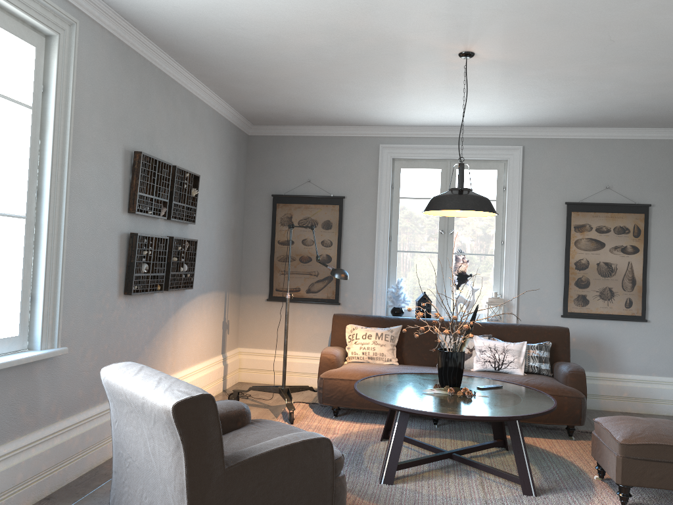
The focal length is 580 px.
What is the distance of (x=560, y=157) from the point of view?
5813 mm

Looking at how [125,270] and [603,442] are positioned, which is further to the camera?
[125,270]

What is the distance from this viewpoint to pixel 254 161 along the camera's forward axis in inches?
248

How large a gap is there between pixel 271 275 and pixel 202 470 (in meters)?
4.10

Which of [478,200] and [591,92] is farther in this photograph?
[591,92]

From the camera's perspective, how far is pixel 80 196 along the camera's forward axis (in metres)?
3.34

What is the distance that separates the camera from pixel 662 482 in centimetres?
316

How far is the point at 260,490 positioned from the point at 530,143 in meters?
4.67

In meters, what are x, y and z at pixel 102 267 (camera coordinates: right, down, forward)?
(-1.44, 0.12, 3.59)

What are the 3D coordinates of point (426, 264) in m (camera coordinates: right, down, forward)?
(0.93, 0.16, 6.02)

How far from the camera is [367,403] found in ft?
15.4

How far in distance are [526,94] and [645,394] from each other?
3.12m

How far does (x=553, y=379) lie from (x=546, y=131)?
8.09ft

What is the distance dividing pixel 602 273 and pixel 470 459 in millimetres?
2836

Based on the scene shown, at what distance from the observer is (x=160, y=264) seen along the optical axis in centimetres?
422

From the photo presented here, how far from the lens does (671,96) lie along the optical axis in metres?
4.61

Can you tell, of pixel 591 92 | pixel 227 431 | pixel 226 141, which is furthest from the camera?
pixel 226 141

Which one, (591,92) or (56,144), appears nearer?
(56,144)

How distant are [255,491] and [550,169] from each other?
4649 mm

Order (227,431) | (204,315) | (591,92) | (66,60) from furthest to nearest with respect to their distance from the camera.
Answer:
(204,315), (591,92), (66,60), (227,431)

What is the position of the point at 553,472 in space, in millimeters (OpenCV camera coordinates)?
(1400, 1446, 3769)

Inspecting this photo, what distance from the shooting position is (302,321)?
616 centimetres

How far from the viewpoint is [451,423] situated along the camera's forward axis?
4.88 metres
